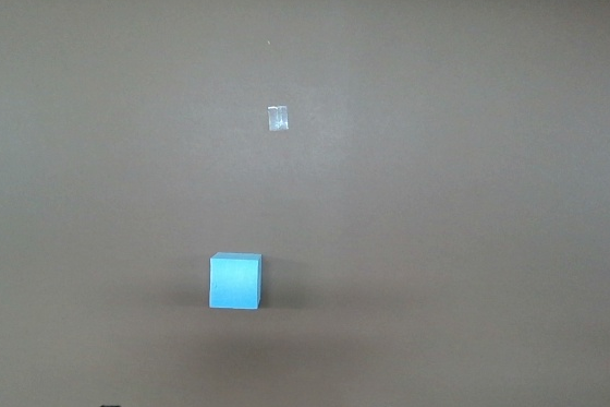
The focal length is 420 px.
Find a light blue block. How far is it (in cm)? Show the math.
Location: (235, 273)
Edges: (211, 280), (261, 281)
Apparent size = sqrt((261 - 211)^2 + (281 - 280)^2) = 50 px
Physical size ≈ 6.1 cm
Distance from the camera = focal length * physical size / apparent size = 420 * 6.1 / 50 = 51.2 cm
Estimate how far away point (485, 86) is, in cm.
52.4
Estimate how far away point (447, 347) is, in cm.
58.3
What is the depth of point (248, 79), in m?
0.530
